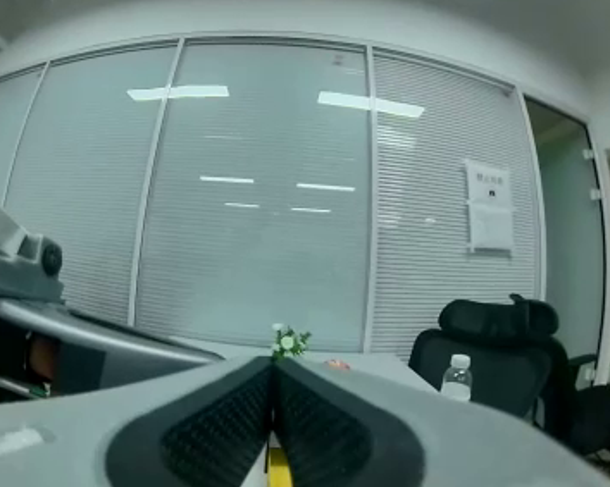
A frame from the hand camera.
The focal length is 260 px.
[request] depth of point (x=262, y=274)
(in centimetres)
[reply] 117 centimetres
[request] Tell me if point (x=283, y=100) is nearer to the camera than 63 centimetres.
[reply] No
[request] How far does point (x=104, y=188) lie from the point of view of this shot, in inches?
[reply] 44 inches
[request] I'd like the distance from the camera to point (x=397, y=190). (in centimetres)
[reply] 127 centimetres
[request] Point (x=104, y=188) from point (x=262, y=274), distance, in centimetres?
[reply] 98 centimetres
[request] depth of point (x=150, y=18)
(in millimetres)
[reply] 1215 millimetres
